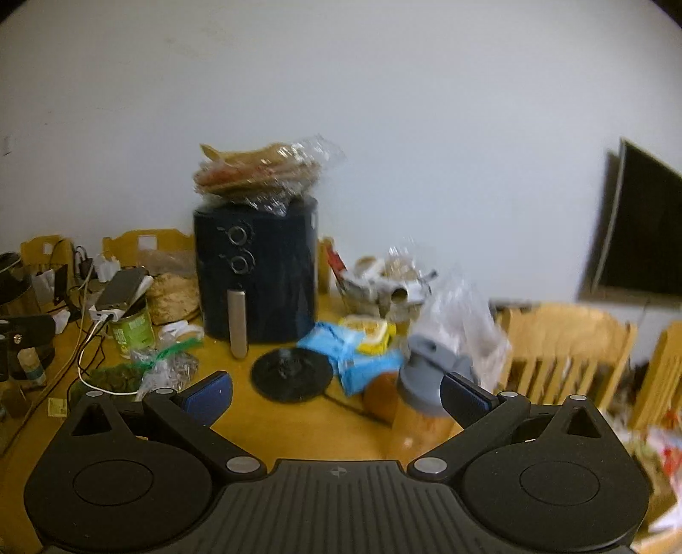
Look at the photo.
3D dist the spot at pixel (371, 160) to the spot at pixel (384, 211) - 9.6 cm
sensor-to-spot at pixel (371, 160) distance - 53.0 cm
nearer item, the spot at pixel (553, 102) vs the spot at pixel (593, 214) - the spot at pixel (553, 102)
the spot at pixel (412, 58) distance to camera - 44.9 cm
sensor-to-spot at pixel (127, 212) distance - 59.5 cm
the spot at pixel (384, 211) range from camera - 56.1 cm
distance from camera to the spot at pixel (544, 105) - 44.2 cm
